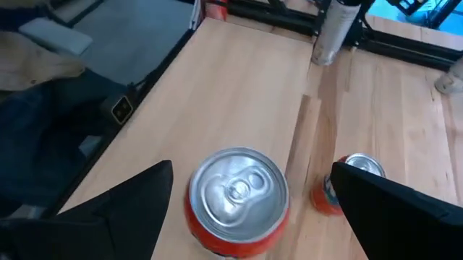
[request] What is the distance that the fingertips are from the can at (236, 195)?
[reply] Something like 2.8 centimetres.
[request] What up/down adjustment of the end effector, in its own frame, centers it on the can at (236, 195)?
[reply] It's 2.3 centimetres down.
